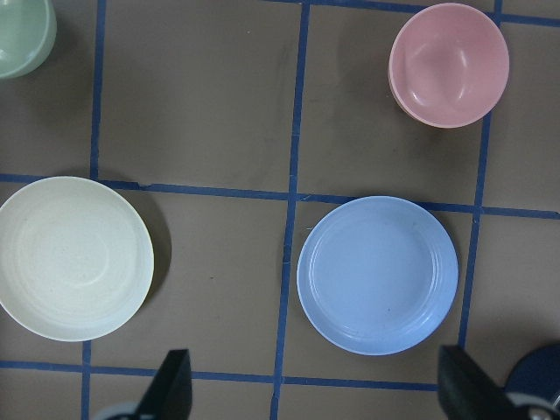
Is the light blue plate at 376,275 located at the right of the gripper, in this picture?
Yep

Sideways distance, fingertips to the cream-white plate at 72,258? No need to be exact. Use a full sentence.
Laterally, the cream-white plate at 72,258 lies away from the gripper tips by 27 cm to the left.

Along the approach axis only, how far from the fingertips to the light blue plate at 376,275? No need to be exact. Use a full sentence.
The gripper's remaining advance to be level with the light blue plate at 376,275 is 36 cm.

